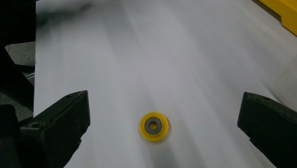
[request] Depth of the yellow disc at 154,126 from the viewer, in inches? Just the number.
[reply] 6.2
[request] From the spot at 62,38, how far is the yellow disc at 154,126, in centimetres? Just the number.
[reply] 21.5
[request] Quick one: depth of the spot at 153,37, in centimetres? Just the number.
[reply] 22.3
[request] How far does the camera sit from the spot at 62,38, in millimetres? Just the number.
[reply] 254
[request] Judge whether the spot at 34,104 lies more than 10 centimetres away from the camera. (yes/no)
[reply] yes
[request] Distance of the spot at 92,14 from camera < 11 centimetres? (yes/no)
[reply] no
